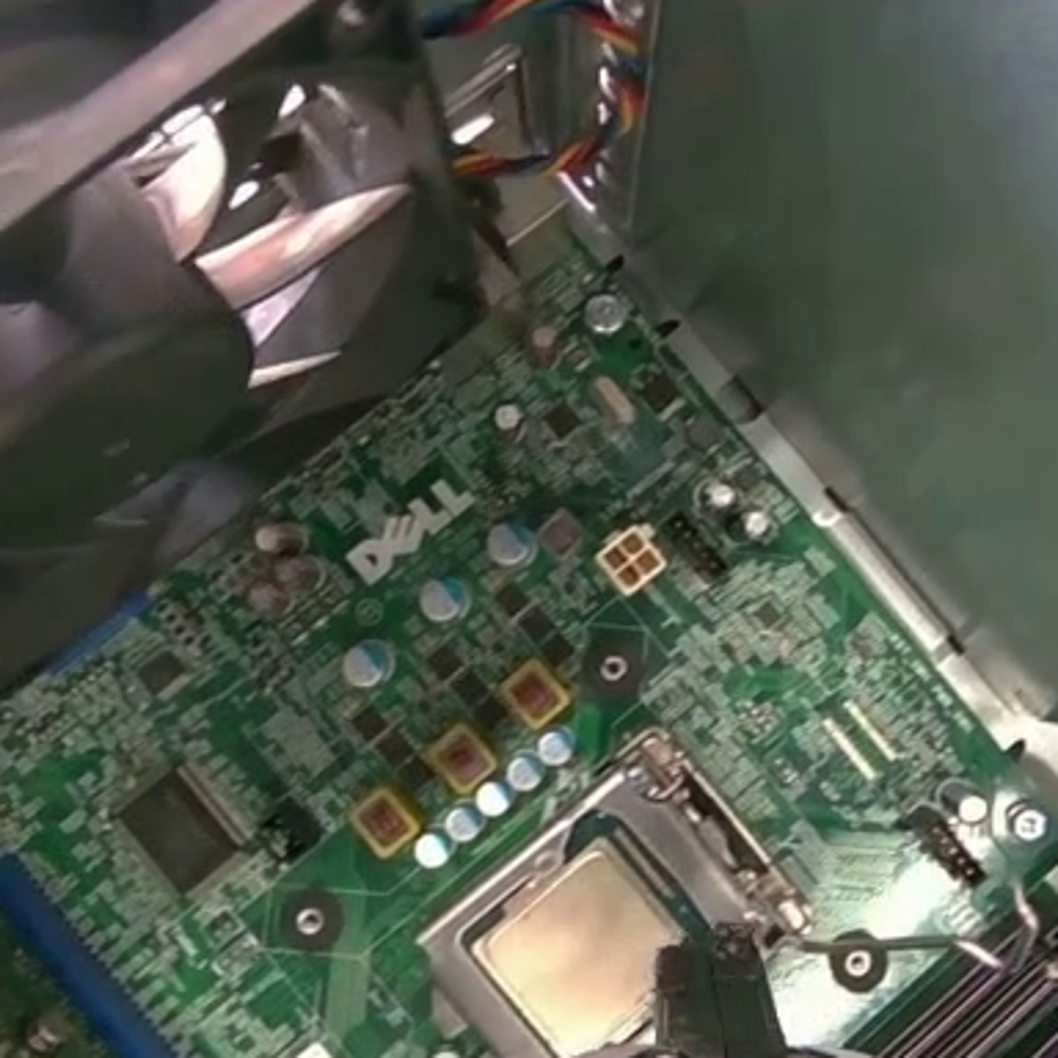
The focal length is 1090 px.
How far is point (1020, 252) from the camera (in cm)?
11.2
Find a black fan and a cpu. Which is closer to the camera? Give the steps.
Black fan: pixel (97, 282), depth ≈ 10.5 cm
Cpu: pixel (571, 951), depth ≈ 20.7 cm
Depths: 10.5 < 20.7
Closer to the camera: black fan
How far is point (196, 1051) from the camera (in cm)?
20.6
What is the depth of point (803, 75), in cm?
12.4
